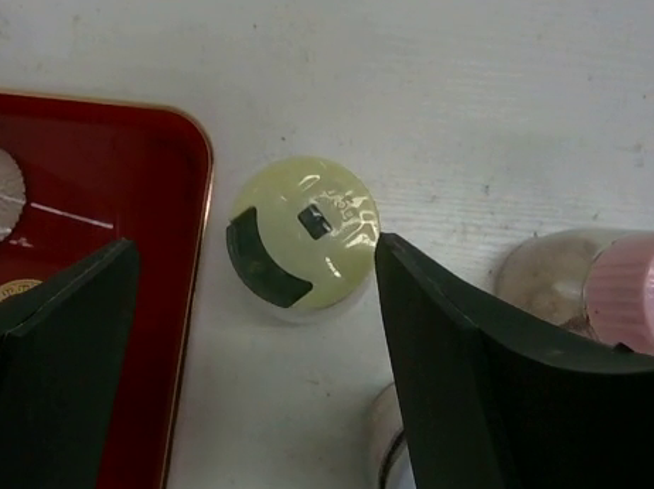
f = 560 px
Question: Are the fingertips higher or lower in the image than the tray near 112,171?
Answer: lower

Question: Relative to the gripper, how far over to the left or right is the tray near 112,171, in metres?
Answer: 0.077 metres left

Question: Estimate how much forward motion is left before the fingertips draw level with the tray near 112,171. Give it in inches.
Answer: 4.1 inches

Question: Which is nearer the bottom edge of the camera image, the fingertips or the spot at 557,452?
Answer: the spot at 557,452

